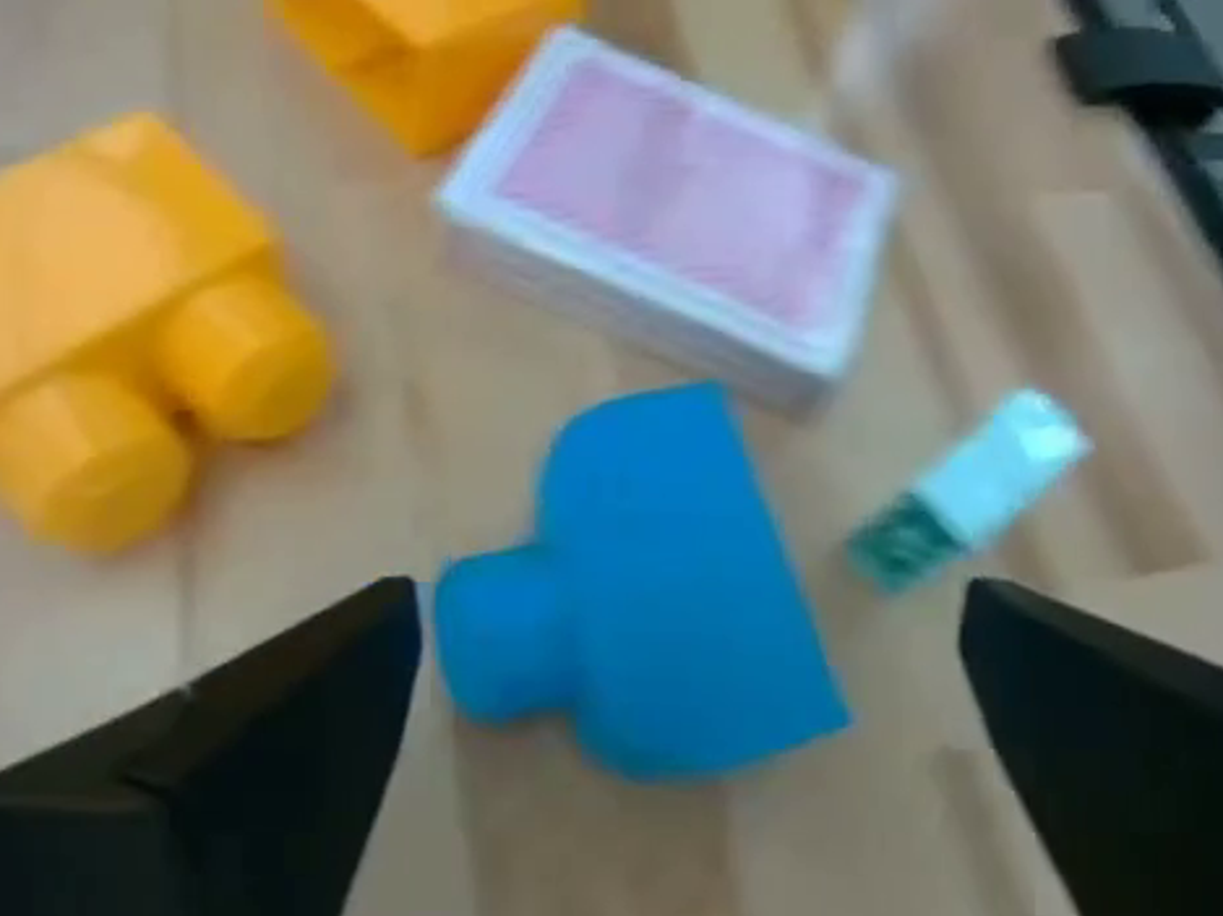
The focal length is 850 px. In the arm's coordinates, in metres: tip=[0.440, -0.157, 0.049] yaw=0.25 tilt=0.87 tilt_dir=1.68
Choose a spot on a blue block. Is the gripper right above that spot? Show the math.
Blue block: pixel (645, 591)
Going straight down, the gripper lands at: (666, 670)
Error right in the picture ≈ -0.003 m
Error up in the picture ≈ 0.012 m
Picture right, in the arm's axes = (cos(yaw), sin(yaw)) = (cos(0.25), sin(0.25)) = (0.969, 0.247)
Picture up, in the arm's axes = (-sin(yaw), cos(yaw)) = (-0.247, 0.969)
Move = error right × picture right + error up × picture up = -0.003 × (0.969, 0.247) + 0.012 × (-0.247, 0.969) = (-0.006, 0.011) m
Goal = tip + move = (0.440, -0.157) + (-0.006, 0.011) = (0.434, -0.146) m
Distance to move = √((-0.006)² + 0.011²) = 0.013 m
Lined up (within 0.02 m)? 0.013 < 0.02, so yes
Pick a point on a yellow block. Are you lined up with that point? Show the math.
Yellow block: pixel (74, 322)
Going straight down, the gripper lands at: (666, 670)
Error right in the picture ≈ -0.097 m
Error up in the picture ≈ 0.049 m
Picture right, in the arm's axes = (cos(yaw), sin(yaw)) = (cos(0.25), sin(0.25)) = (0.969, 0.247)
Picture up, in the arm's axes = (-sin(yaw), cos(yaw)) = (-0.247, 0.969)
Move = error right × picture right + error up × picture up = -0.097 × (0.969, 0.247) + 0.049 × (-0.247, 0.969) = (-0.106, 0.024) m
Goal = tip + move = (0.440, -0.157) + (-0.106, 0.024) = (0.334, -0.133) m
Distance to move = √((-0.106)² + 0.024²) = 0.109 m
Lined up (within 0.02 m)? 0.109 ≥ 0.02, so no
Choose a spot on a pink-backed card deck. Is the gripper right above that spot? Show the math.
Pink-backed card deck: pixel (666, 210)
Going straight down, the gripper lands at: (666, 670)
Error right in the picture ≈ 0.004 m
Error up in the picture ≈ 0.104 m
Picture right, in the arm's axes = (cos(yaw), sin(yaw)) = (cos(0.25), sin(0.25)) = (0.969, 0.247)
Picture up, in the arm's axes = (-sin(yaw), cos(yaw)) = (-0.247, 0.969)
Move = error right × picture right + error up × picture up = 0.004 × (0.969, 0.247) + 0.104 × (-0.247, 0.969) = (-0.022, 0.102) m
Goal = tip + move = (0.440, -0.157) + (-0.022, 0.102) = (0.418, -0.055) m
Distance to move = √((-0.022)² + 0.102²) = 0.104 m
Lined up (within 0.02 m)? 0.104 ≥ 0.02, so no
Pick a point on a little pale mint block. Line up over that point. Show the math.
Little pale mint block: pixel (963, 486)
Going straight down, the gripper lands at: (666, 670)
Error right in the picture ≈ 0.057 m
Error up in the picture ≈ 0.036 m
Picture right, in the arm's axes = (cos(yaw), sin(yaw)) = (cos(0.25), sin(0.25)) = (0.969, 0.247)
Picture up, in the arm's axes = (-sin(yaw), cos(yaw)) = (-0.247, 0.969)
Move = error right × picture right + error up × picture up = 0.057 × (0.969, 0.247) + 0.036 × (-0.247, 0.969) = (0.046, 0.049) m
Goal = tip + move = (0.440, -0.157) + (0.046, 0.049) = (0.486, -0.108) m
Distance to move = √(0.046² + 0.049²) = 0.067 m
Lined up already (within 0.02 m)? 0.067 ≥ 0.02, so no
